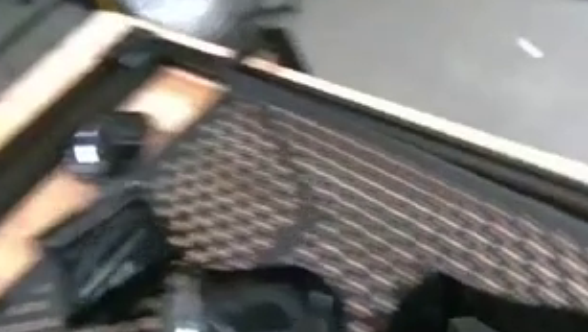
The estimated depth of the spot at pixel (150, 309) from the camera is 0.29 metres.
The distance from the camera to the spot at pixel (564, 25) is 1.75 metres.
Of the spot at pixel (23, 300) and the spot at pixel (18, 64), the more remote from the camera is the spot at pixel (18, 64).
